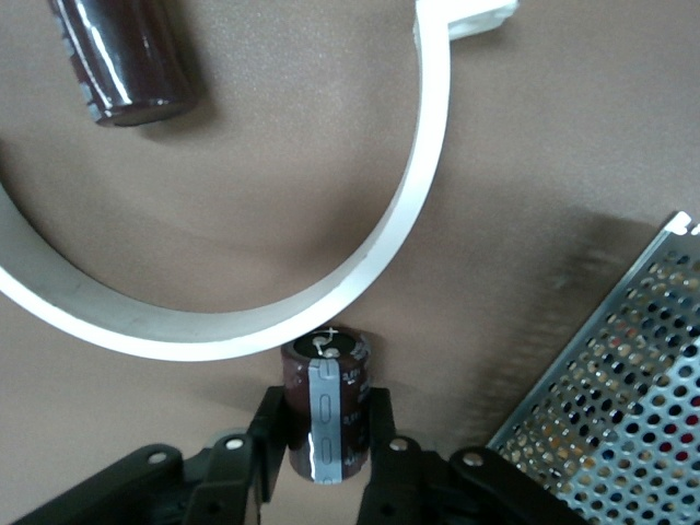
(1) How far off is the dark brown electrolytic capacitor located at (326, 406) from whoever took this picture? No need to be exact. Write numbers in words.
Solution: Fourteen centimetres.
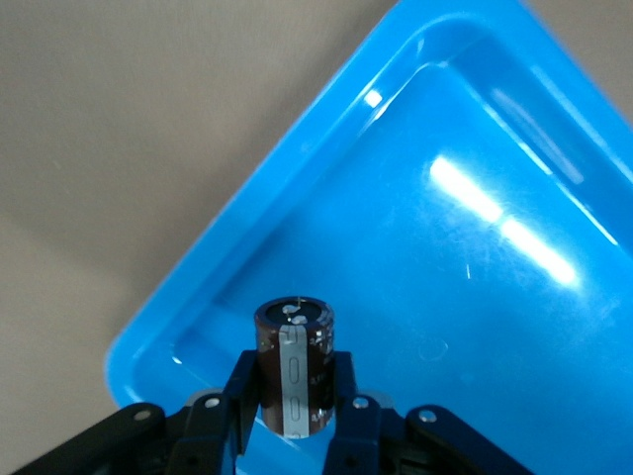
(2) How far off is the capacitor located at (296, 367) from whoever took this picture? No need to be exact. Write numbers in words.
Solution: Fourteen centimetres.
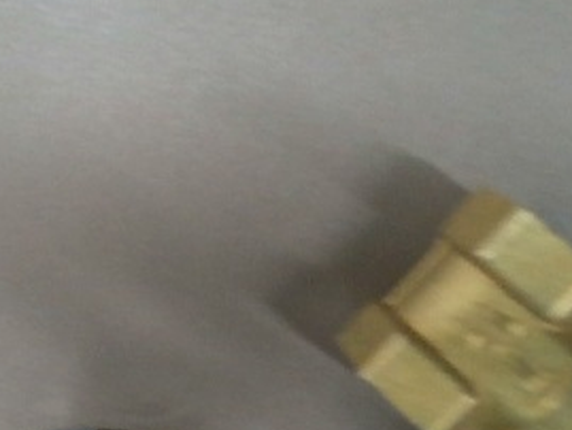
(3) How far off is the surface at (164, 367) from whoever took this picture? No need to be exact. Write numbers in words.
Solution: Fifteen centimetres.
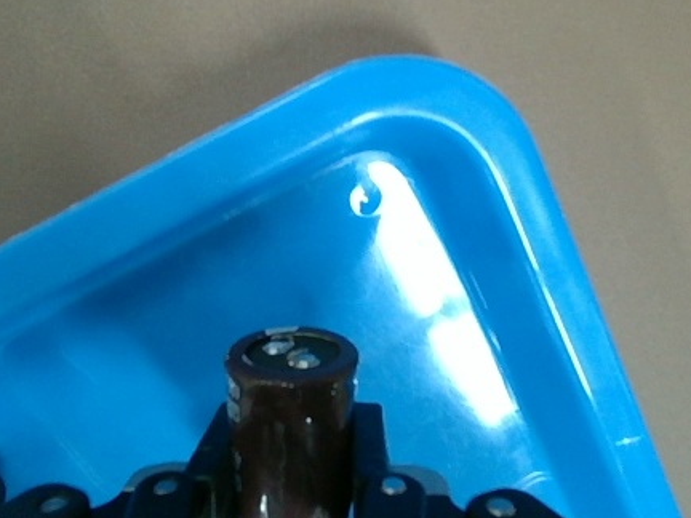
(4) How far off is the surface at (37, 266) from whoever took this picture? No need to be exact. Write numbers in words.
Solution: Thirteen centimetres.
